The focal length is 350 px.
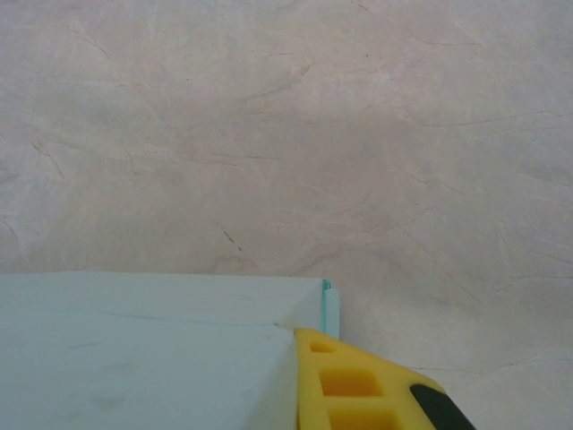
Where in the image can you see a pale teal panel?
(152,349)

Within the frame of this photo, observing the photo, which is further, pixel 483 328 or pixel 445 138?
pixel 445 138

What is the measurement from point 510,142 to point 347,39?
0.14 m

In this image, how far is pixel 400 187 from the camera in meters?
0.21

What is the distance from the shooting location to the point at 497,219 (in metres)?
0.20

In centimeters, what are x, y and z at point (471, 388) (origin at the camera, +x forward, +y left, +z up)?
(17.1, -9.3, -8.4)

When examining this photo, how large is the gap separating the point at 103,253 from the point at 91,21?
0.23m

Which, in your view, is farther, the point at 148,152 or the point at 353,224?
the point at 148,152

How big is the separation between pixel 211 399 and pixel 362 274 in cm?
15.1

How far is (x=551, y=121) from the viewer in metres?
0.21

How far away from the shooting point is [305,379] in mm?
66

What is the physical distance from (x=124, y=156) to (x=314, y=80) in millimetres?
152

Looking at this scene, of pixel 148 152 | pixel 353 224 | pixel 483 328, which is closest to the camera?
pixel 483 328

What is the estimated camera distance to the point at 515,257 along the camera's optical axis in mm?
188

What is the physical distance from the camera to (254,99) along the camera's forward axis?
25.9cm

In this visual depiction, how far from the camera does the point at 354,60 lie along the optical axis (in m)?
0.25

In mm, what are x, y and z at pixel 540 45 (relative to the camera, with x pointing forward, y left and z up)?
(230, -170, 113)

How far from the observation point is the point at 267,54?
272 millimetres
